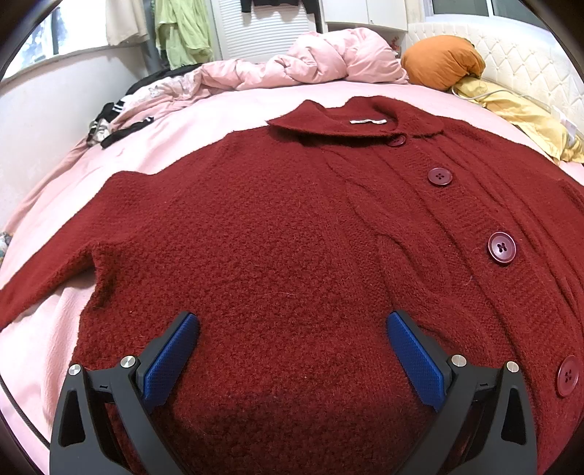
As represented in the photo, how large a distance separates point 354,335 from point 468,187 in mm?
153

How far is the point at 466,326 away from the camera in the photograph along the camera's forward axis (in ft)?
0.24

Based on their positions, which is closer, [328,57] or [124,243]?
[124,243]

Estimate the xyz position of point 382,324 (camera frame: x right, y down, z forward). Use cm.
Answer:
(4.1, 3.4, 9.1)

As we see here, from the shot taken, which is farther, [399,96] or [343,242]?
[399,96]

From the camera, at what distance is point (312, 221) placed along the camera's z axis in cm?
13.7

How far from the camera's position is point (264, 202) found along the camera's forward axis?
15.4 cm

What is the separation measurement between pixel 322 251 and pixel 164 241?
4.12 inches

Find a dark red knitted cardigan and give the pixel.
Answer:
(277, 234)

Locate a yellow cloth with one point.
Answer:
[518,113]

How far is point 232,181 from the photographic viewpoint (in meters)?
0.18

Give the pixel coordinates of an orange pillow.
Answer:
(444, 60)

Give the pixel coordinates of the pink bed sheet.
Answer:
(73,190)

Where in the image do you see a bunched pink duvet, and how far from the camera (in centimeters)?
(310, 59), 58.0 centimeters

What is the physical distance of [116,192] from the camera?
0.589ft

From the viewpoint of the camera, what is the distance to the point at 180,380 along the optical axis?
78 mm

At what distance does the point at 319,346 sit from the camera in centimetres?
8.7

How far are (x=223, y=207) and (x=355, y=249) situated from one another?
96 mm

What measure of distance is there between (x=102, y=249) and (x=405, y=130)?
0.32 meters

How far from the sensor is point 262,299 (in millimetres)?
105

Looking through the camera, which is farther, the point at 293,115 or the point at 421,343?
the point at 293,115

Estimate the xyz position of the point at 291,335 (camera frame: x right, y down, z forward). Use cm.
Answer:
(0.0, 3.8, 9.2)
